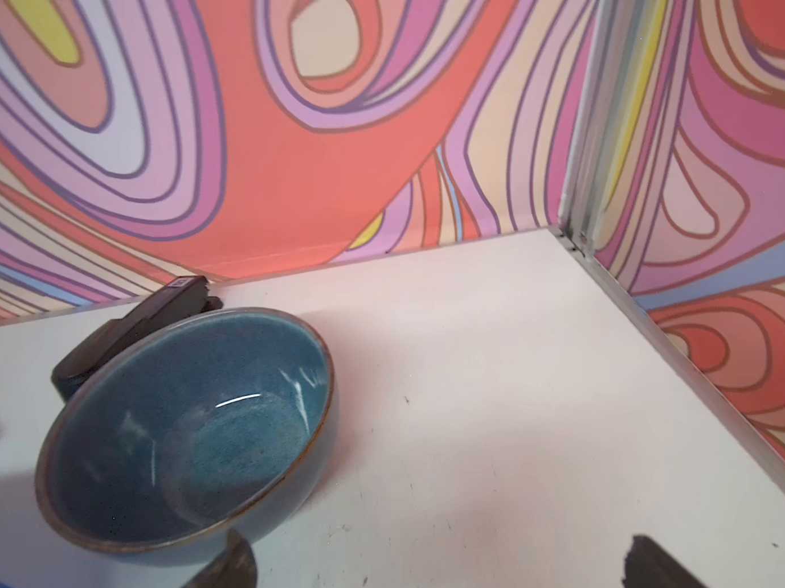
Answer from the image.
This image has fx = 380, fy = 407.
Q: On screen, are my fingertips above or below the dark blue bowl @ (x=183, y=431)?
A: Below.
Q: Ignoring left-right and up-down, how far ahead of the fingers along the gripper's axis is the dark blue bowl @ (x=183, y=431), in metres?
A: About 0.142 m.
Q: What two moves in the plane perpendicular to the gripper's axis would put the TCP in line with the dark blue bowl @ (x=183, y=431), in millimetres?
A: 170 mm to the left and 79 mm down.
